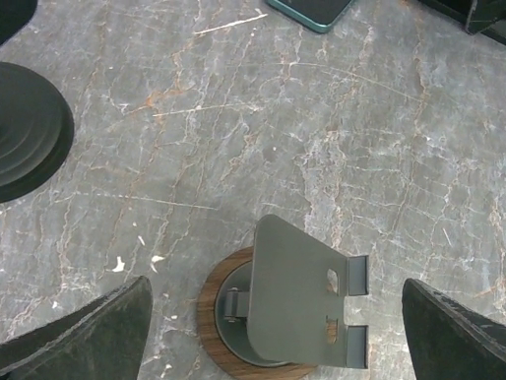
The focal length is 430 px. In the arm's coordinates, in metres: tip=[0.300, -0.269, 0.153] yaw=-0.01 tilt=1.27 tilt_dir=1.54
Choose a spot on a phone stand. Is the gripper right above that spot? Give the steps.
Phone stand: at (273, 330)
Spot straight below the gripper: (272, 315)
Gap right in the image ≈ 0.000 m
Gap up in the image ≈ -0.006 m
Image right, in the arm's axes = (cos(yaw), sin(yaw)) = (cos(-0.01), sin(-0.01)) = (1.000, -0.010)
Image up, in the arm's axes = (-sin(yaw), cos(yaw)) = (0.010, 1.000)
Move = gap right × image right + gap up × image up = 0.000 × (1.000, -0.010) + (-0.006) × (0.010, 1.000) = (0.000, -0.006) m
Goal = tip + move = (0.300, -0.269) + (0.000, -0.006) = (0.300, -0.275) m
Length of the move = √(0.000² + (-0.006)²) = 0.006 m
Lined up (within 0.02 m)? 0.006 < 0.02, so yes
